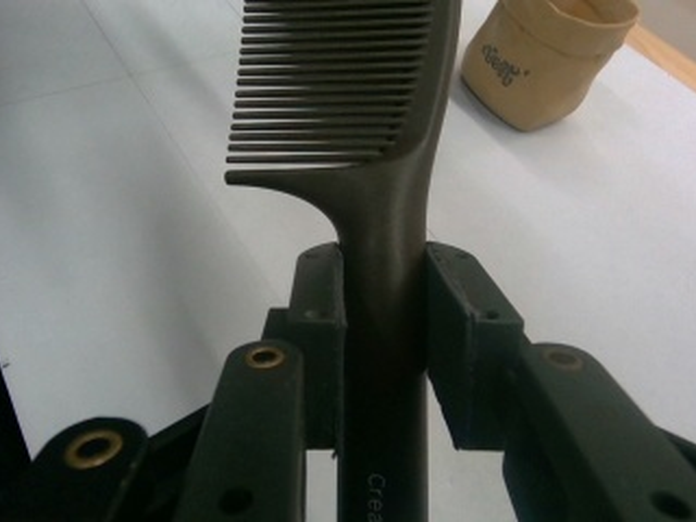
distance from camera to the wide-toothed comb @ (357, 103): 9 centimeters.
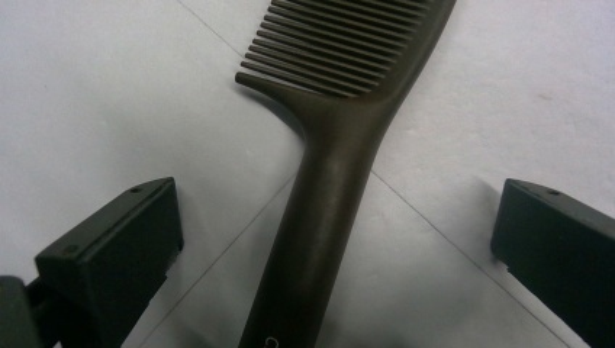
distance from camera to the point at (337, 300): 10 centimeters.
